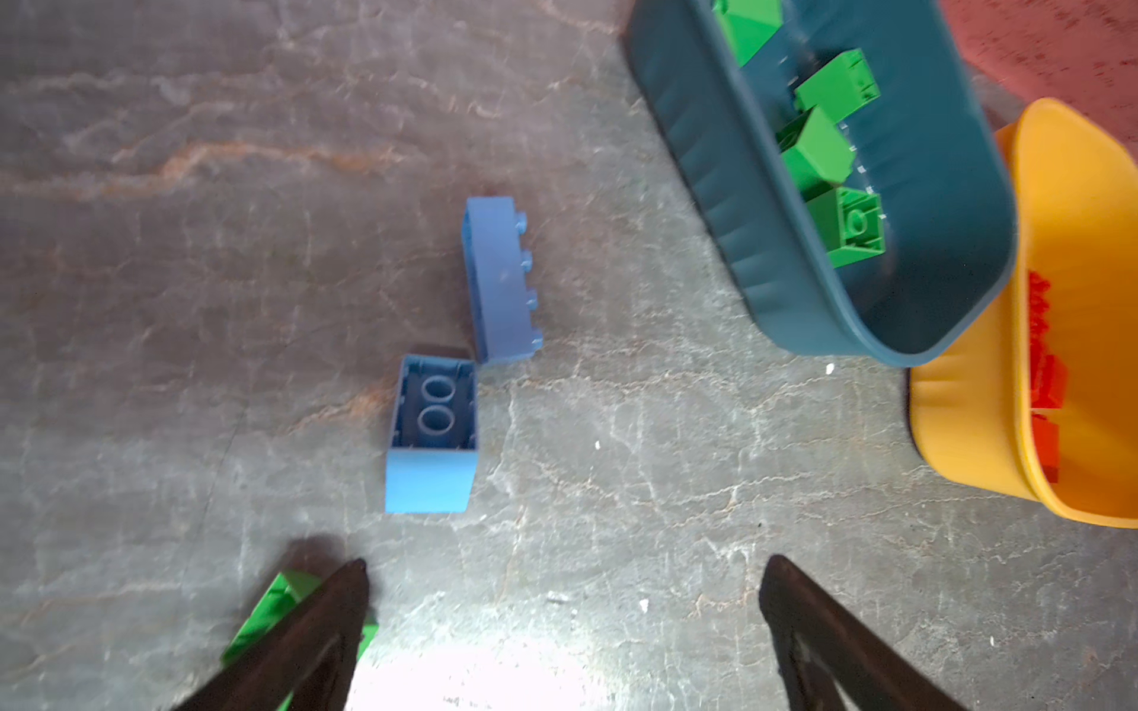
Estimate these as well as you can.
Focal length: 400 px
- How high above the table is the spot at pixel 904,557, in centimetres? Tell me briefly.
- It's 0.0 cm up.
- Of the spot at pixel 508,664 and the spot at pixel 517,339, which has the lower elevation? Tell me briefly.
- It's the spot at pixel 508,664.
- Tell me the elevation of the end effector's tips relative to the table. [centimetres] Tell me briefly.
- The tips are 9.8 cm up.
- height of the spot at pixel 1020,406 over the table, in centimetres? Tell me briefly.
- It's 6.5 cm up.
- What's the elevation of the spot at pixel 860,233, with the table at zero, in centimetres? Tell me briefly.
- It's 4.4 cm up.
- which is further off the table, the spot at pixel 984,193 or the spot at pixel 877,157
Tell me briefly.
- It's the spot at pixel 984,193.
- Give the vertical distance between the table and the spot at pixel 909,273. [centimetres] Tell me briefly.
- It's 2.0 cm up.
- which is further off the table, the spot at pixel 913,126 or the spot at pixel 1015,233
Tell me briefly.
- It's the spot at pixel 1015,233.
